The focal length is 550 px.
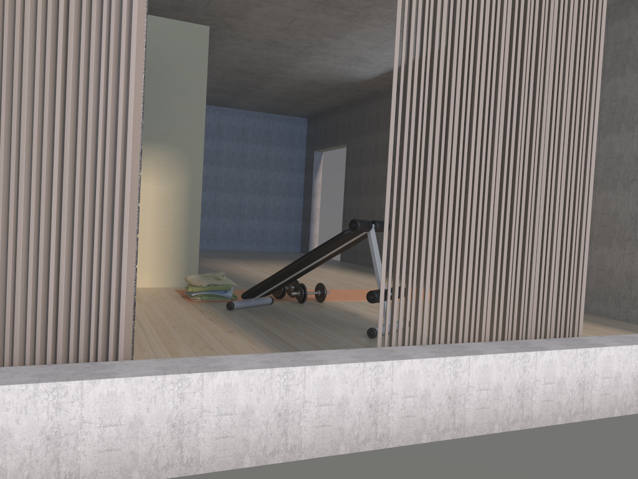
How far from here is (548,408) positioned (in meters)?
2.25

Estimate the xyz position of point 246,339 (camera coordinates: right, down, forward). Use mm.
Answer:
(-431, 593, 3278)

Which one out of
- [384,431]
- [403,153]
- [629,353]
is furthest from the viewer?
[629,353]

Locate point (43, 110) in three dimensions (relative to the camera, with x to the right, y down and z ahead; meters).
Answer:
(-0.83, -0.39, 1.65)

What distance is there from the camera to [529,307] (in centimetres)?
245

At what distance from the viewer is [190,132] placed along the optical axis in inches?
208

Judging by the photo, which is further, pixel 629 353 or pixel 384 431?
pixel 629 353

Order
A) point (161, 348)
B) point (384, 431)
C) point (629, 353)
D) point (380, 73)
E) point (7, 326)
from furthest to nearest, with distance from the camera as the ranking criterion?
point (380, 73)
point (161, 348)
point (629, 353)
point (384, 431)
point (7, 326)

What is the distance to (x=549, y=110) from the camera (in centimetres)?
243

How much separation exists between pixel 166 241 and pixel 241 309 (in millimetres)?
1389

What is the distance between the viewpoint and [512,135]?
2356mm

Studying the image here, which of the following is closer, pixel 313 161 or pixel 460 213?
pixel 460 213

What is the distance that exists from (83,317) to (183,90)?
3.93 m

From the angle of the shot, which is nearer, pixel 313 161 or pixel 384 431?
pixel 384 431

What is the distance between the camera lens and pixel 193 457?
1.66m

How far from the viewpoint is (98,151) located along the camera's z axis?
1.70 metres

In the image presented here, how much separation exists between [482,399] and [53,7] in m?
1.97

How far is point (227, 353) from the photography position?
2920mm

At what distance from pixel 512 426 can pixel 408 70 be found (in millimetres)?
1451

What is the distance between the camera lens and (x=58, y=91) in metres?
1.64

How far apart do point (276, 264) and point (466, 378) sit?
6.47m

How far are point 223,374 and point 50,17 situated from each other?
46.3 inches

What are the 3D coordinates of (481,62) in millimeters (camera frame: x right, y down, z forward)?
(671, -730, 2275)
